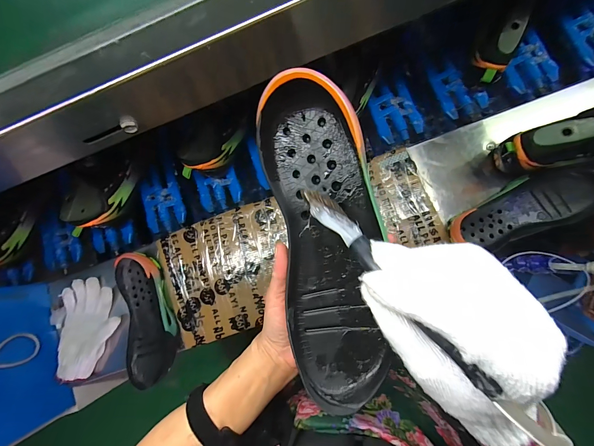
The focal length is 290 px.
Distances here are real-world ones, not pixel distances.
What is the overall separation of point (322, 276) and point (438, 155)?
17.80 inches

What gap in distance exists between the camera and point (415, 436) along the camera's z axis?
312 mm

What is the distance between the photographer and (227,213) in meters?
0.619

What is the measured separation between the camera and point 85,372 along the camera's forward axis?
0.607 metres

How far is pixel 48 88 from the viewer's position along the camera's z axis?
249mm

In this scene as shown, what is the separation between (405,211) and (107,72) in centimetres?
50.7

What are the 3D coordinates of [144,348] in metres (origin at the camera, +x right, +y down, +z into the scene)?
(-0.311, 0.257, 0.595)

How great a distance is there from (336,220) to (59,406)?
0.764 meters

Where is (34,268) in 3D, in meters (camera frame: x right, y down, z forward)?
(-0.653, 0.113, 0.725)

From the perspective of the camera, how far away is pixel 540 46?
0.612 meters

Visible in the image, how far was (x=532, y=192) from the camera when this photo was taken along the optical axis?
1.762ft

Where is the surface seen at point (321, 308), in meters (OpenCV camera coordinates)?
(0.023, 0.080, 0.274)

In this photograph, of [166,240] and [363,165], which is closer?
[363,165]

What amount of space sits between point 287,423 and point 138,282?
0.435m

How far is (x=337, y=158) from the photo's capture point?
0.814 ft

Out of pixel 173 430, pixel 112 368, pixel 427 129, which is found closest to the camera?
pixel 173 430

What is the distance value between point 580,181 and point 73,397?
43.00 inches

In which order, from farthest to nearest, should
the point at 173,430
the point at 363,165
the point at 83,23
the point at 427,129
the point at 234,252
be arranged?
the point at 427,129
the point at 234,252
the point at 173,430
the point at 83,23
the point at 363,165

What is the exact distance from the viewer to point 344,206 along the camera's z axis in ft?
0.829

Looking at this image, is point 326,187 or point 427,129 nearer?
point 326,187

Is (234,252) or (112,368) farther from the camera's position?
(112,368)

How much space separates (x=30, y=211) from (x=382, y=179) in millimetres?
786

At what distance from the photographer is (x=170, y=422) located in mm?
301
